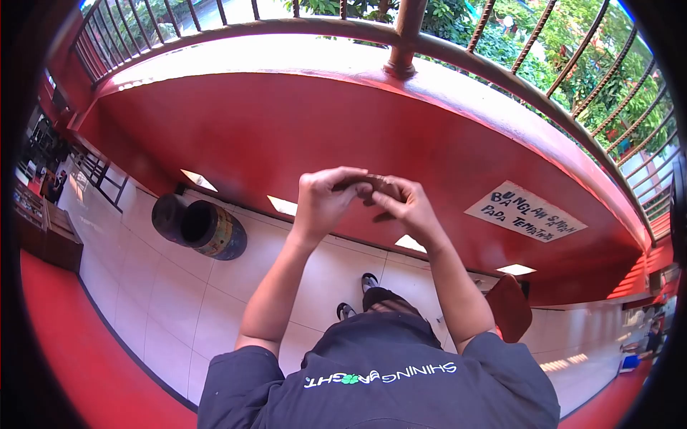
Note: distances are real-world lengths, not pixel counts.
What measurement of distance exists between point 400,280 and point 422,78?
4.308ft

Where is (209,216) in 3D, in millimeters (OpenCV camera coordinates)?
(-762, 17, 1002)

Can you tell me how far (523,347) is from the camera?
241mm

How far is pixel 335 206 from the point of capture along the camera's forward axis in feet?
1.05

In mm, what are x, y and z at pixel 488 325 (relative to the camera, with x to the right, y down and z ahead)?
(248, 204, 303)

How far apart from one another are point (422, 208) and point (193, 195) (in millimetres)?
1916

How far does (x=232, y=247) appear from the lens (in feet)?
3.96

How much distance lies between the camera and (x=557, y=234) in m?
0.58

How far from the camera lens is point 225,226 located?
1.09 metres

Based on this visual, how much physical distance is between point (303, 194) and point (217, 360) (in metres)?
0.32

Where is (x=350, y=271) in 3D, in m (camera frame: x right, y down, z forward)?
(-0.010, 0.386, 1.415)

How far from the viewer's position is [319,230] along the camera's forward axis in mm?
319

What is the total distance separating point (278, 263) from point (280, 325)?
122 mm

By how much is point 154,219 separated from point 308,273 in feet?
3.73

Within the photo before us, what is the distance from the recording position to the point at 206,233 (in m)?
0.99

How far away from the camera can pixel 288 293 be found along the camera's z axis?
34.3cm

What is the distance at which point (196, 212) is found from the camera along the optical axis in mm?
1016

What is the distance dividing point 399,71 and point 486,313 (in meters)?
0.48
